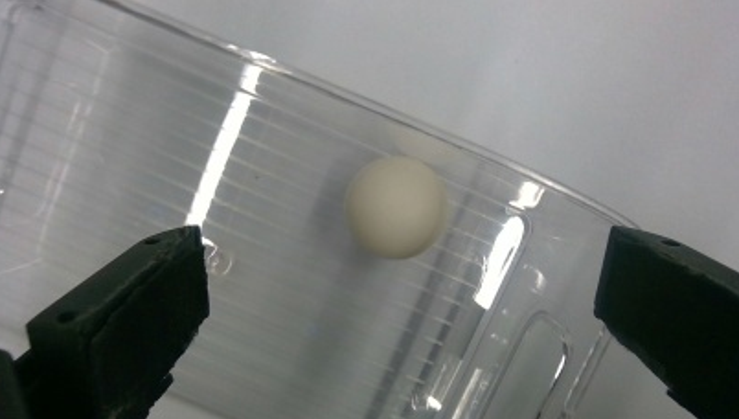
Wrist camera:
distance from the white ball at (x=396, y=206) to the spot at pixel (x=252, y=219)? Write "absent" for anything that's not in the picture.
78 mm.
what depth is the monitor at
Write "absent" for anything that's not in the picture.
absent
